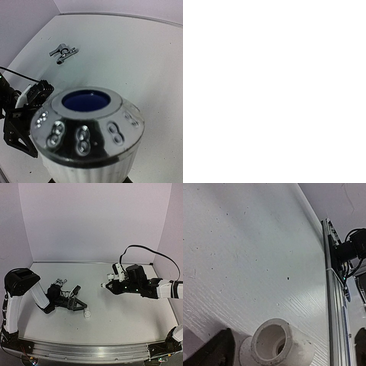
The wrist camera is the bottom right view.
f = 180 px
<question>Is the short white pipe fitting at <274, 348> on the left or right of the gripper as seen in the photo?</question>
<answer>Left.</answer>
